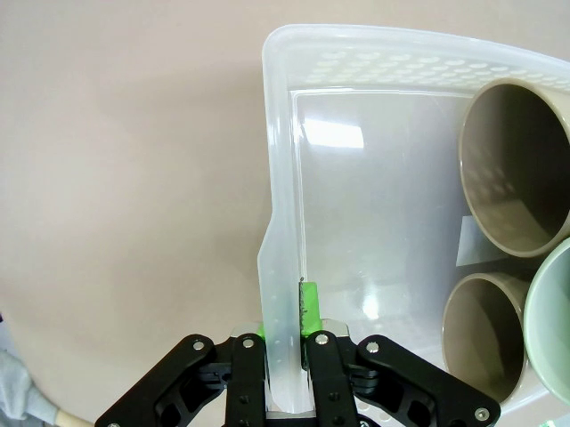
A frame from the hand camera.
### Of the spot at x=211, y=150 and the wall near x=283, y=294, which sits deeper in the scene? Format: JSON
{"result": "spot at x=211, y=150"}

### nearer the camera? the spot at x=138, y=246 or the spot at x=338, y=388
Format: JSON
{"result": "spot at x=338, y=388"}

### Which is further off, the spot at x=270, y=334 or the spot at x=150, y=213? Format: JSON
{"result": "spot at x=150, y=213"}

### How far is the spot at x=121, y=203 from me, looking through this camera? Answer in cm. Format: JSON
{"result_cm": 23.3}

### Give the depth of the spot at x=118, y=142 relative to the camera. Answer in cm. Format: JSON
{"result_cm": 21.9}

### dist the wall near x=283, y=294 to the spot at x=270, y=334? Answer in cm. Format: JSON
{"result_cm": 1.6}

### how far apart the spot at x=118, y=142 and the spot at x=138, y=246
Answer in cm. Format: JSON
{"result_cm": 8.4}

